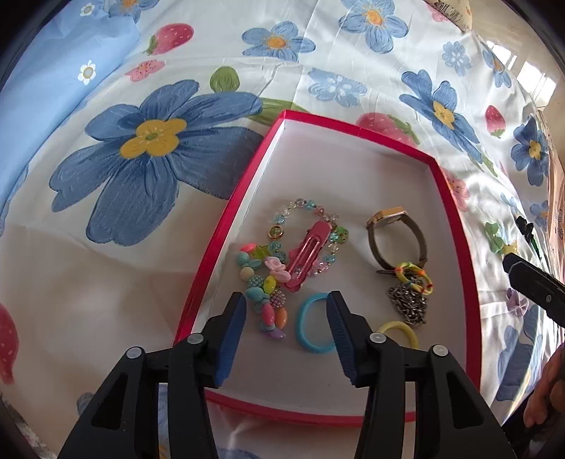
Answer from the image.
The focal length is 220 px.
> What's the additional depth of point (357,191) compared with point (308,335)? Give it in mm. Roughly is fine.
76 millimeters
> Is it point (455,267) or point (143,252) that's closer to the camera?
point (143,252)
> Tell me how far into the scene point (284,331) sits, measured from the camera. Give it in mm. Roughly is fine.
131 millimeters
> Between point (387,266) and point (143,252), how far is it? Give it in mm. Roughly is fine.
186 millimeters
